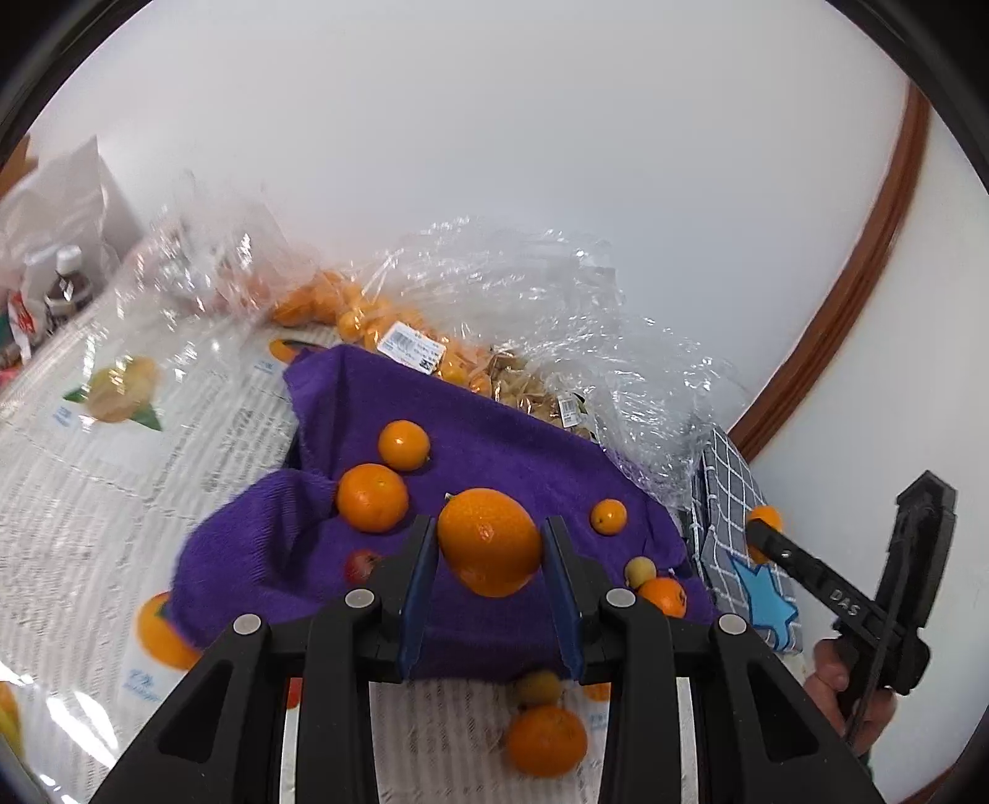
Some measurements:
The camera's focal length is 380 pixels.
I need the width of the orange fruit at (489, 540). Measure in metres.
0.029 metres

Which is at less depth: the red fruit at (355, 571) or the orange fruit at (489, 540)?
the orange fruit

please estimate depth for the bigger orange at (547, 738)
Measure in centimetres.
13.5 centimetres

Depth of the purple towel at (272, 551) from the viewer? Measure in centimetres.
14.0 centimetres

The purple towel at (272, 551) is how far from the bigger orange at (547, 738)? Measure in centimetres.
15.3 centimetres

